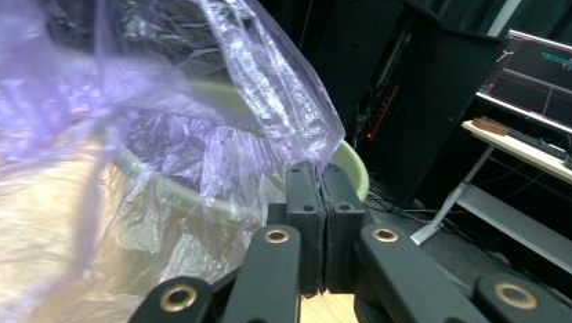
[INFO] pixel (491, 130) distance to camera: 4.5 feet
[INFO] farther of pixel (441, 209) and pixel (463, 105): Pixel (441, 209)
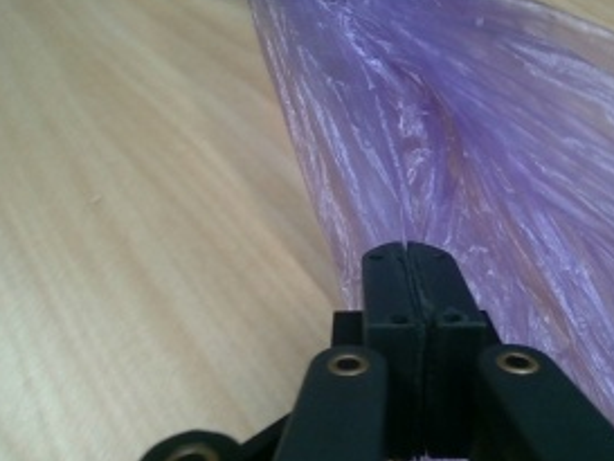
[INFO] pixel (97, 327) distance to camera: 0.4 feet
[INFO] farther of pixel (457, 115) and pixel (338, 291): Pixel (457, 115)
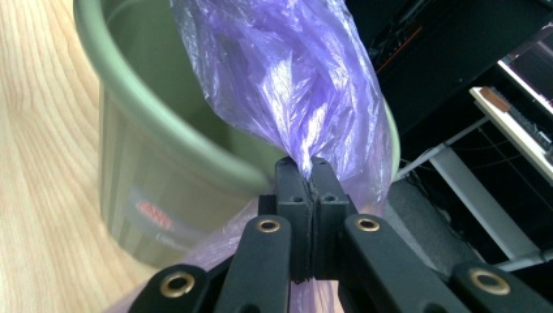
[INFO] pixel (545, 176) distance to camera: 3.7 feet
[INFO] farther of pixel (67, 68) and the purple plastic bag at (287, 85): Pixel (67, 68)
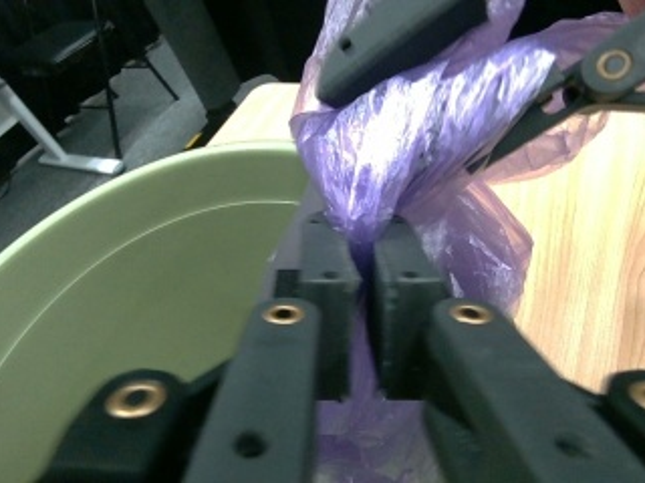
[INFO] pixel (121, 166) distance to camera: 5.8 feet
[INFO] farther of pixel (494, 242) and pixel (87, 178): Pixel (87, 178)
